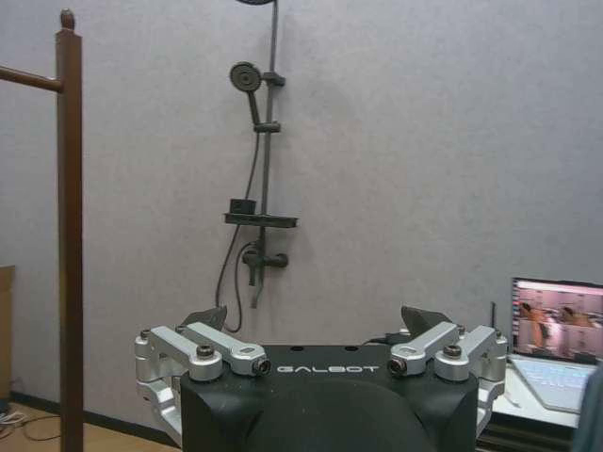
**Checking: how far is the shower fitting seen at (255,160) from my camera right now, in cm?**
153.8 centimetres

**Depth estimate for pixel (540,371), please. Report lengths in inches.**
39.6 inches

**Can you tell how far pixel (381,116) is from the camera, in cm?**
139.9 centimetres

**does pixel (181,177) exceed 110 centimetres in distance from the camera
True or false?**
True

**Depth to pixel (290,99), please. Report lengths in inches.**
58.8 inches

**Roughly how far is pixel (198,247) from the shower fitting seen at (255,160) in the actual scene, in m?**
0.474 metres

